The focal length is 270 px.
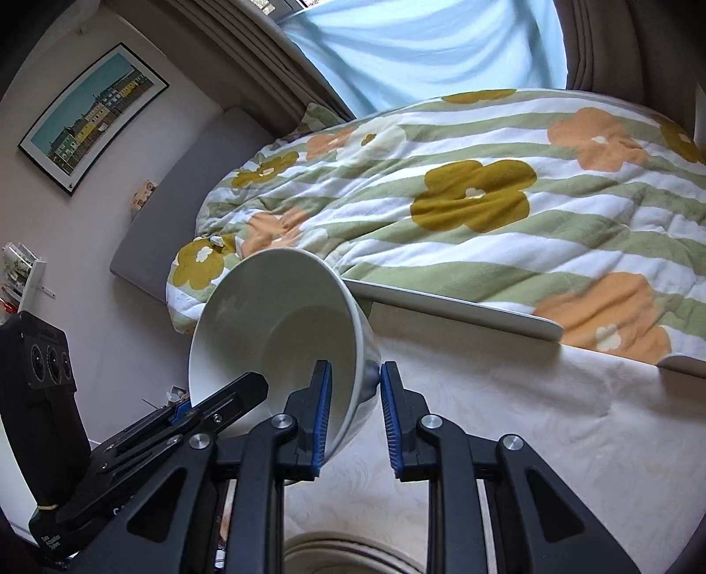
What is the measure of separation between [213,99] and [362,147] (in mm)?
1035

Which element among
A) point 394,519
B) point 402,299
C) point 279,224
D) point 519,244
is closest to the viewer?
point 394,519

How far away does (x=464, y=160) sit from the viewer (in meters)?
0.522

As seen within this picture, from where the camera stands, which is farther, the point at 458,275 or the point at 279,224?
the point at 279,224

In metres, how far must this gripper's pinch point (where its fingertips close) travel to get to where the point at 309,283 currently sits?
0.057

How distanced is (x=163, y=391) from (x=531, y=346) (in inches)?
52.13

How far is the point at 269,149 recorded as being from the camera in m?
1.118

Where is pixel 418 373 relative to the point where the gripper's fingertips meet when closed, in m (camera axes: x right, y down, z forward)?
(0.053, 0.023, 0.084)

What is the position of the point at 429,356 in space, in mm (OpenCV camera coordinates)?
(63, 46, 215)

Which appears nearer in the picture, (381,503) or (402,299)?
(381,503)

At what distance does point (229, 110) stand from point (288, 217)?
2.892 feet

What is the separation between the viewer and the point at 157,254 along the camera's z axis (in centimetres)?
86.8

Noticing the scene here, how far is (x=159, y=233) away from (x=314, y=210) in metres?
0.688

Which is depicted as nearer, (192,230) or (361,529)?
(361,529)

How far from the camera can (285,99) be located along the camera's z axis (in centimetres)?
103.4

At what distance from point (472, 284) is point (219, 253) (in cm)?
74.5

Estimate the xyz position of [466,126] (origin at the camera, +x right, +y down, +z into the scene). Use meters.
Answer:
(0.305, -0.472, 0.571)

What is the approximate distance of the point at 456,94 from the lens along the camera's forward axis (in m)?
0.644

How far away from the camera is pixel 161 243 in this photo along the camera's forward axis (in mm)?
879

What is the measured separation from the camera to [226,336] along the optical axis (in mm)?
156

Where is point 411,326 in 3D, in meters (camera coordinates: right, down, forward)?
(0.051, 0.022, 0.234)

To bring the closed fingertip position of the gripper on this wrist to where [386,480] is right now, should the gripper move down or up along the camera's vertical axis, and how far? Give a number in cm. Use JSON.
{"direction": "down", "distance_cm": 10.6}

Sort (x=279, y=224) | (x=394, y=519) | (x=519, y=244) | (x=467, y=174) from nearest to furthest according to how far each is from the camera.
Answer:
(x=394, y=519) < (x=519, y=244) < (x=467, y=174) < (x=279, y=224)

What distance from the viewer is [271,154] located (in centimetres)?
106.7

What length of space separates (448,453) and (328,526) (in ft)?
0.657

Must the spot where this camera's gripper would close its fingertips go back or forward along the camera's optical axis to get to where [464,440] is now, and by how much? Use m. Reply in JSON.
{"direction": "back", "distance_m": 0.064}

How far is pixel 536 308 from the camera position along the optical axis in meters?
0.319
